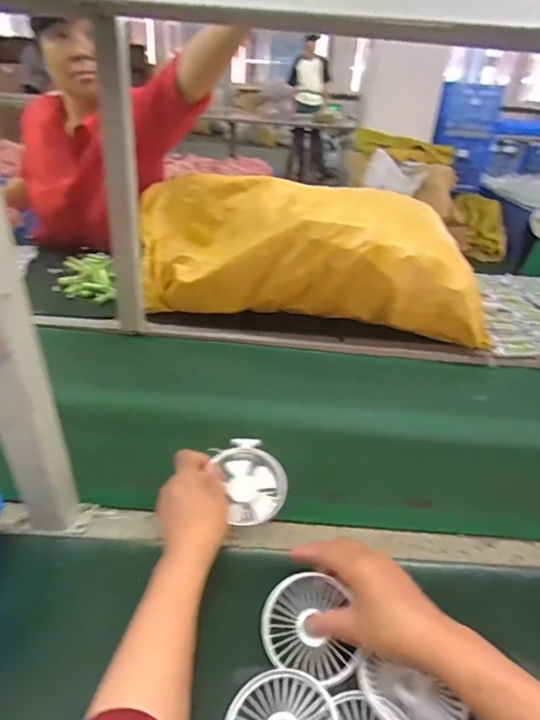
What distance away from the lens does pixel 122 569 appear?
50.3cm

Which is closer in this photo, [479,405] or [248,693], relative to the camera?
[248,693]

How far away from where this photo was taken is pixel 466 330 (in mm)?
857

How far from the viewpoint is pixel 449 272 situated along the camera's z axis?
848 millimetres

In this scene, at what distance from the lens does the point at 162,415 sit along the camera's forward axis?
0.70 metres

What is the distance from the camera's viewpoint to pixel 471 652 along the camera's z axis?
1.182ft

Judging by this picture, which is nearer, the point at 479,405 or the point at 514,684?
the point at 514,684

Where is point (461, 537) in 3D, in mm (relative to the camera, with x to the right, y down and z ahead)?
(211, 196, 530)

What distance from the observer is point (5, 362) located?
402mm

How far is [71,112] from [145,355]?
1.978 feet

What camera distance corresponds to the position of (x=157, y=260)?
0.91 m

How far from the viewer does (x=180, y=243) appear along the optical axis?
946mm

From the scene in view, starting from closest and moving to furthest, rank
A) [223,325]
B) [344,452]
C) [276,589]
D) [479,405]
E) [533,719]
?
1. [533,719]
2. [276,589]
3. [344,452]
4. [479,405]
5. [223,325]

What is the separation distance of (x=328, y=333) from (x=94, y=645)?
1.993ft

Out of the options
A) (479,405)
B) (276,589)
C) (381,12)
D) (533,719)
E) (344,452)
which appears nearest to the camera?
(381,12)

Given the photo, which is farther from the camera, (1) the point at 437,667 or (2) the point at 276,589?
(2) the point at 276,589

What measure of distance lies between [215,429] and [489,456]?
0.39 meters

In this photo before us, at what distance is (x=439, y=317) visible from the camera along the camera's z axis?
0.86 m

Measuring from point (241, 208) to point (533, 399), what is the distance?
0.61 metres

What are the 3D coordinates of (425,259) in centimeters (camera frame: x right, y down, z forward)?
(26.9, -17.4, 83.1)

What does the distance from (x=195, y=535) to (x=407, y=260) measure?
0.59 metres

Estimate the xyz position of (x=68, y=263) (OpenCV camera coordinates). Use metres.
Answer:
(-0.453, -0.217, 1.078)

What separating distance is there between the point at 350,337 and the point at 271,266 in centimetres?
19.7
